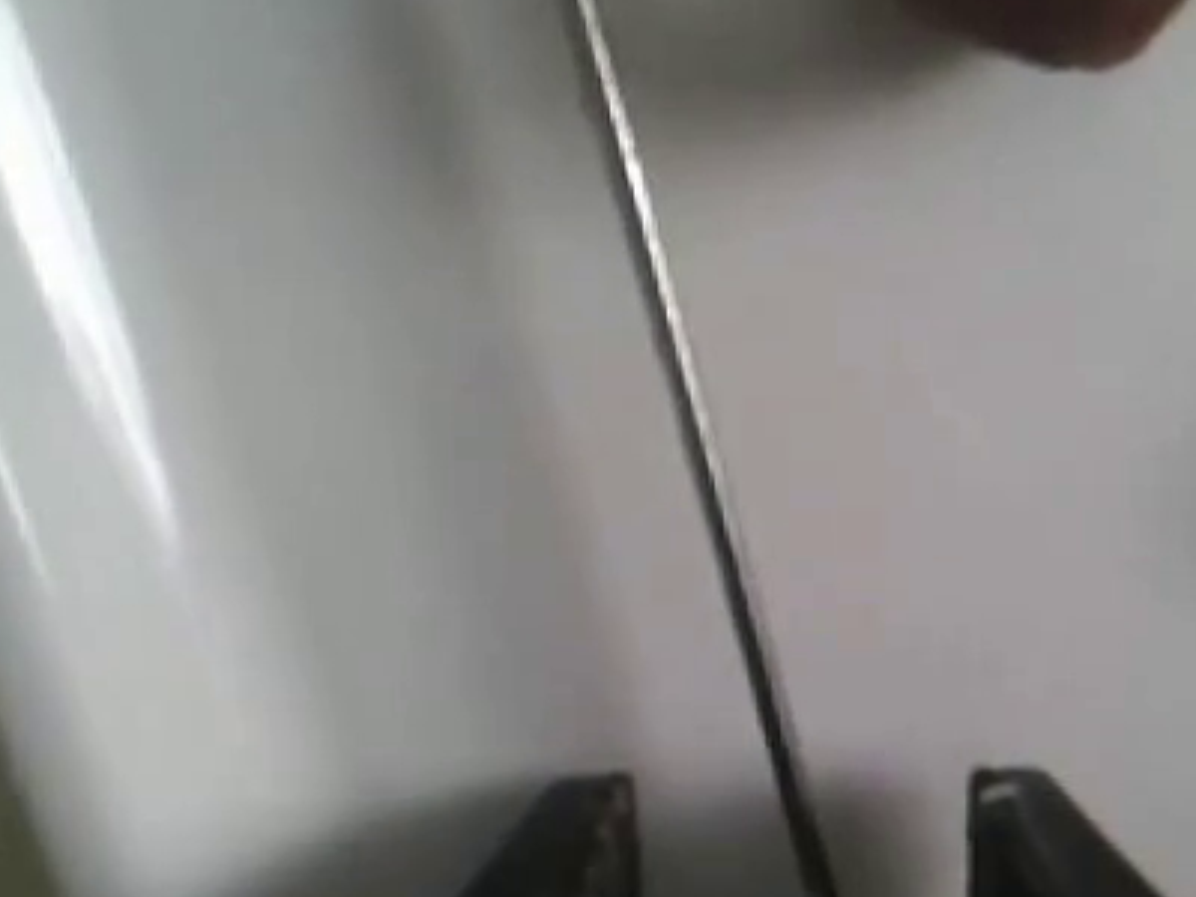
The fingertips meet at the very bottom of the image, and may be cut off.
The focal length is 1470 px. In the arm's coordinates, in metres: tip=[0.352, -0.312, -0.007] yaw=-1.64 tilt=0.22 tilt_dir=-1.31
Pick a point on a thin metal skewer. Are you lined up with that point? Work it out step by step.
Thin metal skewer: pixel (799, 823)
Spot straight below the gripper: (793, 855)
Error right in the image ≈ 0.000 m
Error up in the image ≈ 0.003 m
Image right, in the arm's axes = (cos(yaw), sin(yaw)) = (cos(-1.64), sin(-1.64)) = (-0.069, -0.998)
Image up, in the arm's axes = (-sin(yaw), cos(yaw)) = (0.998, -0.069)
Move = error right × image right + error up × image up = 0.000 × (-0.069, -0.998) + 0.003 × (0.998, -0.069) = (0.003, 0.000) m
New position = tip + move = (0.352, -0.312) + (0.003, 0.000) = (0.355, -0.312) m
Length of the move = √(0.003² + 0.000²) = 0.003 m
Lined up (within 0.02 m)? 0.003 < 0.02, so yes
